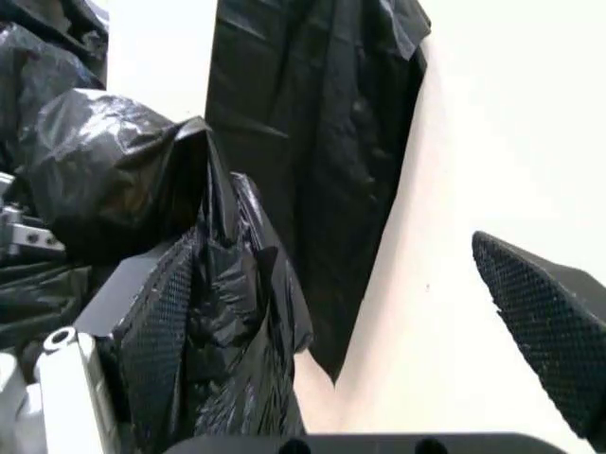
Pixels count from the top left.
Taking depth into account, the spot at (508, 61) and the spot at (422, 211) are 6.1 inches apart.
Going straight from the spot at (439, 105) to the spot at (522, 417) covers 12.0 inches.
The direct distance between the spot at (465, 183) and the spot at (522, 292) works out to 12.5 inches.
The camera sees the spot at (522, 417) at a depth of 14.5 inches.
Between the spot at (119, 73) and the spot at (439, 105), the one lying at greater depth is the spot at (119, 73).
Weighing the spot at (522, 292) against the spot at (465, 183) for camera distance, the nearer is the spot at (522, 292).
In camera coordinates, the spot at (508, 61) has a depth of 13.2 inches.
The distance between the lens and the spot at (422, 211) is 15.7 inches.
